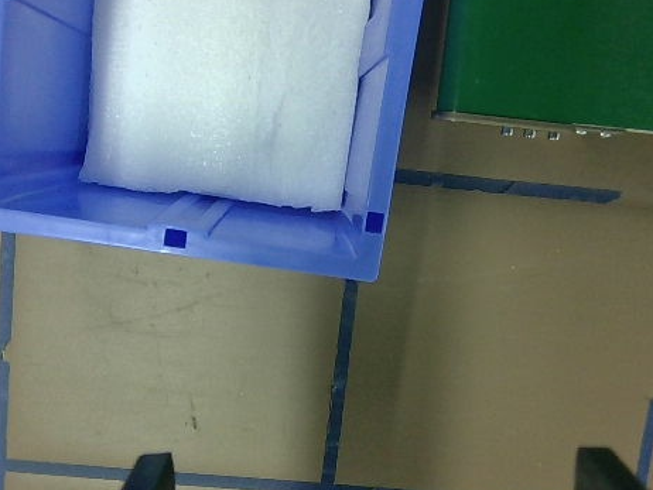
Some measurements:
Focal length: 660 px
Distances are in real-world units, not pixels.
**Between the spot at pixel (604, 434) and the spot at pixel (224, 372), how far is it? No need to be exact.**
approximately 29 centimetres

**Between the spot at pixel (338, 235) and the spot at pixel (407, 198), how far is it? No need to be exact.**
approximately 10 centimetres

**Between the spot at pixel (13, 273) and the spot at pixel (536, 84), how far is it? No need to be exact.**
approximately 36 centimetres

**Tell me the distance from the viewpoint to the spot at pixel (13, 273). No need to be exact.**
approximately 45 centimetres

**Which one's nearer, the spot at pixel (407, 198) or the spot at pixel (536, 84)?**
the spot at pixel (536, 84)

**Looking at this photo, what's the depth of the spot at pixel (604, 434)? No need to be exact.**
approximately 50 centimetres

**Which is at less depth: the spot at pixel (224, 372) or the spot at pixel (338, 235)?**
the spot at pixel (338, 235)

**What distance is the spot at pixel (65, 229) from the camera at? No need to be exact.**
approximately 31 centimetres

